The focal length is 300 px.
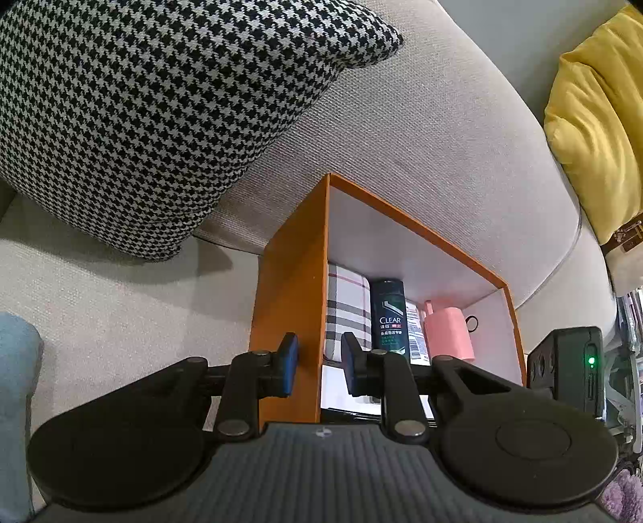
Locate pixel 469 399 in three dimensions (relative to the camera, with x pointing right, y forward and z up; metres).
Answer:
(0.038, 0.066, -0.034)

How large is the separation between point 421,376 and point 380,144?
20.2cm

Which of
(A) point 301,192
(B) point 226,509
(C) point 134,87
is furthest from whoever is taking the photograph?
(A) point 301,192

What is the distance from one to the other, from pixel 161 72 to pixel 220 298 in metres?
0.178

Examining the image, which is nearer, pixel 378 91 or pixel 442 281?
pixel 378 91

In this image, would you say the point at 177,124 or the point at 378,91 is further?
the point at 378,91

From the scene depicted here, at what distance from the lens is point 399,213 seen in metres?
0.254

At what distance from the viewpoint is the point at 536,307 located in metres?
0.452

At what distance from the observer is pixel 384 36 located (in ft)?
0.360

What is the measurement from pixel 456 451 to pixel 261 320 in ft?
0.630

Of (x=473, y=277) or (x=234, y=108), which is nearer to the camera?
(x=234, y=108)

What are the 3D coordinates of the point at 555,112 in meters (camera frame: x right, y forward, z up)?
(0.323, 0.280, 0.216)

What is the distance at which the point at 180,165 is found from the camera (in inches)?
5.75

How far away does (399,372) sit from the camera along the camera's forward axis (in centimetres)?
8.7

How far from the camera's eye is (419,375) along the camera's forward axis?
91 mm

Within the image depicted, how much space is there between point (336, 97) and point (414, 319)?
0.265 m

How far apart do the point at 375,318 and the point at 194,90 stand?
26.5cm

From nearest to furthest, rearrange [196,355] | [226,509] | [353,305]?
[226,509]
[196,355]
[353,305]

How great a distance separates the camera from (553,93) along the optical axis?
0.281 m

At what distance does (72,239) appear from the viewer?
172mm

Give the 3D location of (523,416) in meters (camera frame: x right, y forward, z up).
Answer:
(0.048, 0.054, -0.035)

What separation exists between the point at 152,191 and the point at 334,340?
0.647 feet

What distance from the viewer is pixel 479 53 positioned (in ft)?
0.661
